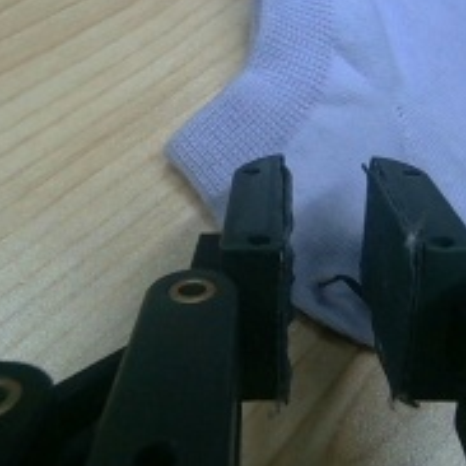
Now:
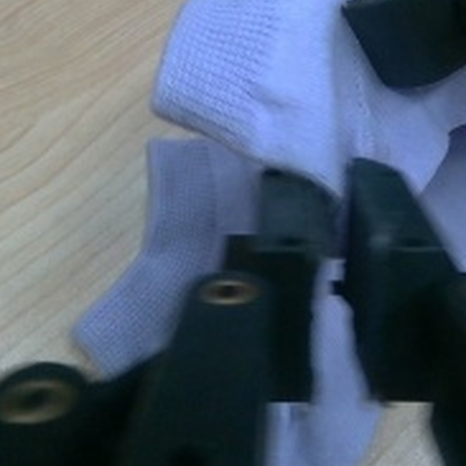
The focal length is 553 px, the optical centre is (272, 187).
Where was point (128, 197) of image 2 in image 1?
[222, 23]
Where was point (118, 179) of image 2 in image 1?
[210, 5]
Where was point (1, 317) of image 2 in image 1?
[83, 138]
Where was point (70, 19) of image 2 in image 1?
out of view
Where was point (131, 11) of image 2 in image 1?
out of view
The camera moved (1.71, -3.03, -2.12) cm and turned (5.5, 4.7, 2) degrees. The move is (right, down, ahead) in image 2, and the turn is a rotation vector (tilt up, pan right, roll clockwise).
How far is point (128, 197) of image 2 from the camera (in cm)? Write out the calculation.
In image 1: (222, 23)
Lens distortion: small
Corrected for the turn = (222, 23) rotated by (-5.5, -4.7, -2) degrees = (173, 80)
Shift in y = 80 - 197 = -117 px
Pixels from centre = 80 - 187 = -107 px
Depth = (focal length · move down - pixels from centre · move ahead) / shift = (553 · (-3.03) - (-107) · (-2.12)) / (-117) = (-1675.59 - 226.84) / (-117) = -1902.43 / (-117) = 16.3 cm
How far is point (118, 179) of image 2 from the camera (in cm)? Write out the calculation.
In image 1: (210, 5)
Lens distortion: small
Corrected for the turn = (210, 5) rotated by (-5.5, -4.7, -2) degrees = (160, 63)
Shift in y = 63 - 179 = -116 px
Pixels from centre = 63 - 187 = -124 px
Depth = (focal length · move down - pixels from centre · move ahead) / shift = (553 · (-3.03) - (-124) · (-2.12)) / (-116) = (-1675.59 - 262.88) / (-116) = -1938.47 / (-116) = 16.7 cm
